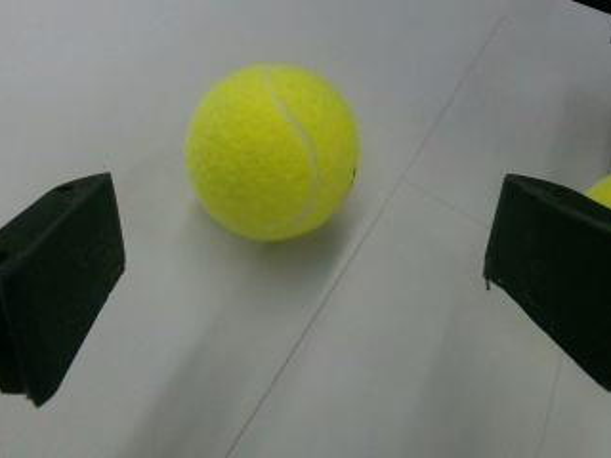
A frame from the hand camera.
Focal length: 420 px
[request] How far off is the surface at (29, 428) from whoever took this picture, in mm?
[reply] 127 millimeters
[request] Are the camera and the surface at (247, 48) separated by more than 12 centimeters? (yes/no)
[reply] yes
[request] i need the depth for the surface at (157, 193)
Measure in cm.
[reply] 18.3 centimeters
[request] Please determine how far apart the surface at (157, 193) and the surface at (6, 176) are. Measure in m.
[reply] 0.066 meters
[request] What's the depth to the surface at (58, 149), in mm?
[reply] 186 millimeters
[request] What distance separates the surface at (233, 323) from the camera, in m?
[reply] 0.158 meters
